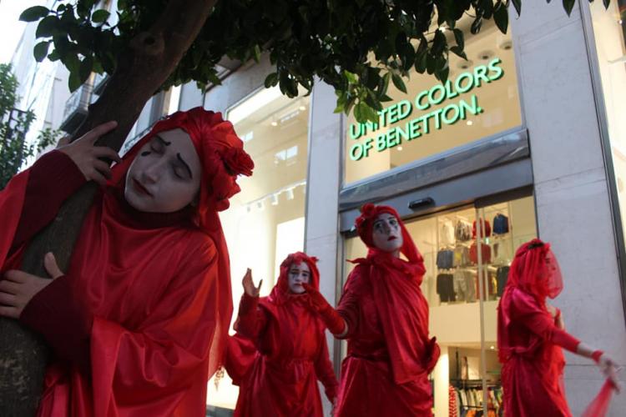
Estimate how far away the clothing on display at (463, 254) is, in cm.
649.4
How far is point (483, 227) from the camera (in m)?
5.922
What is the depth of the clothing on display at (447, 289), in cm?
675.4
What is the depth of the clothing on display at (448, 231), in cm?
648.4
